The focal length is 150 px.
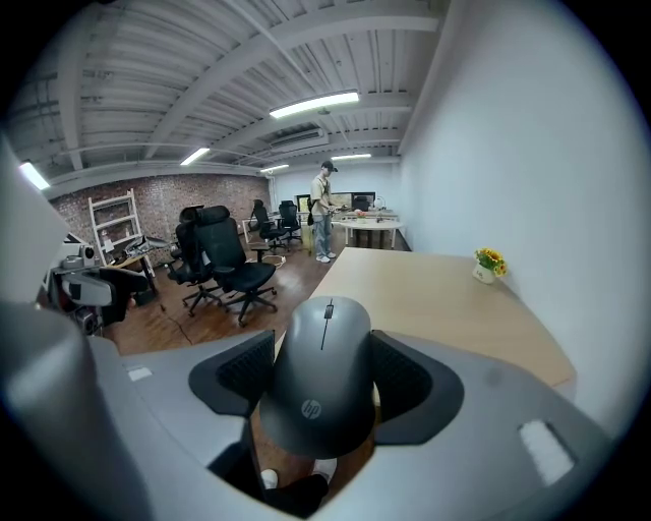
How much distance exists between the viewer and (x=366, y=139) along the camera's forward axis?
3914 mm

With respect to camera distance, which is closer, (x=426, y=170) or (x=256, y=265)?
(x=256, y=265)

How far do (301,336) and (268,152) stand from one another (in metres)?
6.023

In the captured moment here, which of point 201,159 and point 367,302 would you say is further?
point 201,159

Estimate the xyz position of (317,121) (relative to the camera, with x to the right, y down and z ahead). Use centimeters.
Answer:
(-18.2, -352.7, 318.2)

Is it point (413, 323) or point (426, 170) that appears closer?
point (413, 323)

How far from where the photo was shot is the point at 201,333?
4.144 ft

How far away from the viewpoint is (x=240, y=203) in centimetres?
580.7

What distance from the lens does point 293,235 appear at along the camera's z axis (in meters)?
4.800

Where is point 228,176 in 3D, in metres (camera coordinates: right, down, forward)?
(-3.886, -3.275, 5.134)

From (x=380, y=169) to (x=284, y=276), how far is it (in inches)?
229.54

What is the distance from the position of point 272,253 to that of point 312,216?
1.512m

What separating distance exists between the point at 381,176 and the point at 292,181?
12.694ft

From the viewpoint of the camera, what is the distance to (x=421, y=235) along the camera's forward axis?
243.0 centimetres

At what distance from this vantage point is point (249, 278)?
1.472 meters

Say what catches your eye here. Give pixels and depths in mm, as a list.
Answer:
- person (323,209): 2601 mm
- dark grey computer mouse (323,365): 71 mm

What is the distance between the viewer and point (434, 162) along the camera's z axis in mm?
1654

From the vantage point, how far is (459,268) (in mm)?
772
